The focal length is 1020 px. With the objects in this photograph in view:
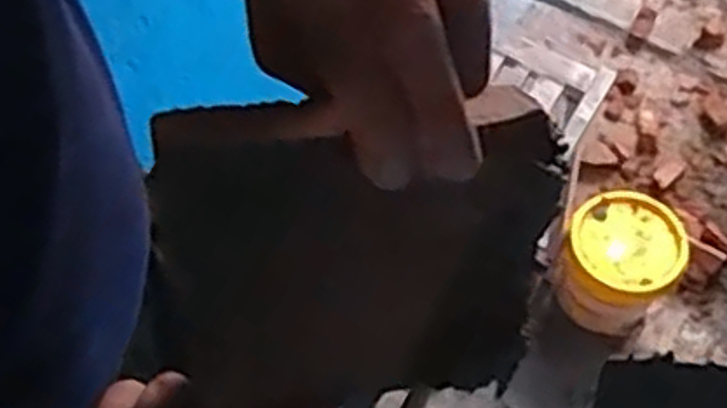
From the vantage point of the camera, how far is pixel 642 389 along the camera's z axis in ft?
1.290

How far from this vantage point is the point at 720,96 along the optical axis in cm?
266.6

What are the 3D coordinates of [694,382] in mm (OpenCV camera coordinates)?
(126, 68, 393)

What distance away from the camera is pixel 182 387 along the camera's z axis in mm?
396

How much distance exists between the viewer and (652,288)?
83.59 inches

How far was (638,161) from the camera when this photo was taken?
2.585 m

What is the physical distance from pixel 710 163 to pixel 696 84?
10.07 inches

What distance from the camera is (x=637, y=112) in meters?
2.638

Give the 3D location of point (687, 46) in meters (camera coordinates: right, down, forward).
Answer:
(0.841, -0.406, 2.753)

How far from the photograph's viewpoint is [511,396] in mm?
2350

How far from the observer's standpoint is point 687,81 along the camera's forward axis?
269.9 centimetres

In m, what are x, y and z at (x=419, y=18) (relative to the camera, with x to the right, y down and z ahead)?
(0.016, -0.055, 0.313)

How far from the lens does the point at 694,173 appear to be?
253.8 centimetres
